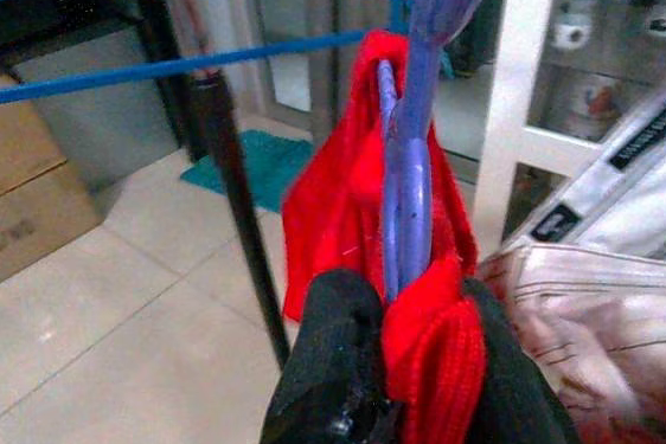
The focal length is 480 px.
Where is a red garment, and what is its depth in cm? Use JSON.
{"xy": [433, 338], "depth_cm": 6.2}
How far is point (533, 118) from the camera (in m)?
0.69
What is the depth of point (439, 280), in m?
0.07
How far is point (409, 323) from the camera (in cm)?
6.5
